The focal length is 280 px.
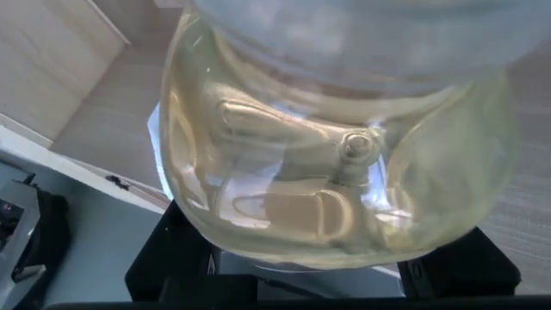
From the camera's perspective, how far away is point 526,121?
0.35 meters

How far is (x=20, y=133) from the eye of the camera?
583 millimetres

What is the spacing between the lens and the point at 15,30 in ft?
1.78

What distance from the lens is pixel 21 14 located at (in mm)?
546
